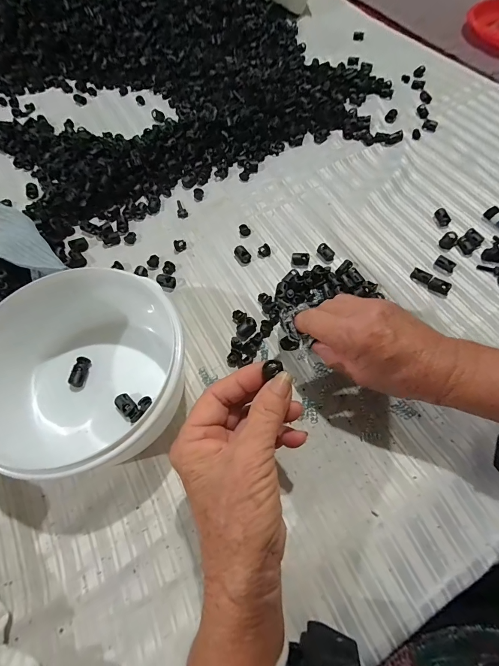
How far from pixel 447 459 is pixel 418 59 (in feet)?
2.12

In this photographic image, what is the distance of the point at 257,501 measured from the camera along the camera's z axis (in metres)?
0.17

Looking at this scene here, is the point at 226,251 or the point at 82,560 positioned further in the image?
the point at 226,251

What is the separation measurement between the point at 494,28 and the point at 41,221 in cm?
82.0

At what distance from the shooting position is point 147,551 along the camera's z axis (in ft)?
0.80

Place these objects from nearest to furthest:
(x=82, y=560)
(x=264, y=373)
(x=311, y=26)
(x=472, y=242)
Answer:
(x=264, y=373), (x=82, y=560), (x=472, y=242), (x=311, y=26)

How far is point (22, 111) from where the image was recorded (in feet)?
1.69

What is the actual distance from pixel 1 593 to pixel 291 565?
0.676ft

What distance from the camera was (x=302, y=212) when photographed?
1.324ft

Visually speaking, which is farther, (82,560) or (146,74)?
(146,74)

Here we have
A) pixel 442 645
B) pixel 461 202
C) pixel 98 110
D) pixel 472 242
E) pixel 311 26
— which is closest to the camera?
pixel 442 645

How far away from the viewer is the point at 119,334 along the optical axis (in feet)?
1.06

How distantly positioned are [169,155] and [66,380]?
0.31 metres

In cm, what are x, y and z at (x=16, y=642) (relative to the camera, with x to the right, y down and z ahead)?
(-15.7, 20.9, 22.1)

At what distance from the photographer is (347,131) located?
465 millimetres

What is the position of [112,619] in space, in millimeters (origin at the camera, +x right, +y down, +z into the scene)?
(-94, 198, 226)

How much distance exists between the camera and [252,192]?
16.55 inches

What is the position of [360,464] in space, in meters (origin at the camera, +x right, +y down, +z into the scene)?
(0.092, 0.109, 0.269)

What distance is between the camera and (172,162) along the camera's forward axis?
0.43 m

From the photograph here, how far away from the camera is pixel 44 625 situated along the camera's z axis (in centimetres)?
22.6

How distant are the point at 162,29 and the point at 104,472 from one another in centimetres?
68.4

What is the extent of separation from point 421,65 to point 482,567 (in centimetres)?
68.6

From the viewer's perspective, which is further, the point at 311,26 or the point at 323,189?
the point at 311,26
